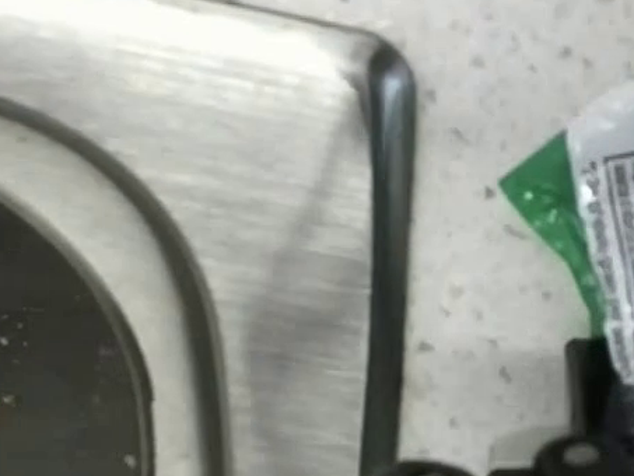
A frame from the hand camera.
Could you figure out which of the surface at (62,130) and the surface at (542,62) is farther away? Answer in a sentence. The surface at (62,130) is the farther one.
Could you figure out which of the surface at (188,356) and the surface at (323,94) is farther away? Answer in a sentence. The surface at (188,356) is the farther one.
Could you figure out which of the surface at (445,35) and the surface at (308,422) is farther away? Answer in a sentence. The surface at (308,422) is the farther one.
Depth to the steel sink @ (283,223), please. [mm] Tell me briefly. Close to 184 mm.
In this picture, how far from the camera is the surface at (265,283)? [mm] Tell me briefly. About 190 mm.
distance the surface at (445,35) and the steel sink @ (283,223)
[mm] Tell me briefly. roughly 44 mm
